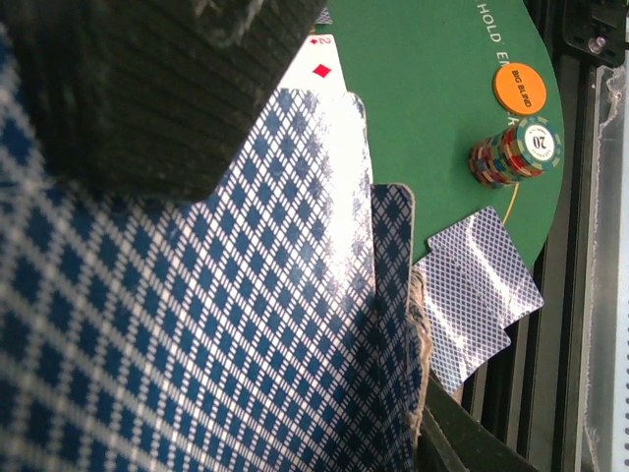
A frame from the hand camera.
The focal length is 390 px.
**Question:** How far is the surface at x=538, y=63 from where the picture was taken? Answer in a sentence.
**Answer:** The camera sees the surface at x=538, y=63 at a depth of 34.3 cm.

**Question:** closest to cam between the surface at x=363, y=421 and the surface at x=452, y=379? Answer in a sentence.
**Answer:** In the comparison between the surface at x=363, y=421 and the surface at x=452, y=379, the closer to the camera is the surface at x=363, y=421.

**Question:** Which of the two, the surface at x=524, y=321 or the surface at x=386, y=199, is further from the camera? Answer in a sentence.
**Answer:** Of the surface at x=524, y=321 and the surface at x=386, y=199, the more remote from the camera is the surface at x=524, y=321.

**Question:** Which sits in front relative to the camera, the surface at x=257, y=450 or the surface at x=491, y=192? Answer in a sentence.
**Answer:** Measured from the camera, the closer of the surface at x=257, y=450 and the surface at x=491, y=192 is the surface at x=257, y=450.

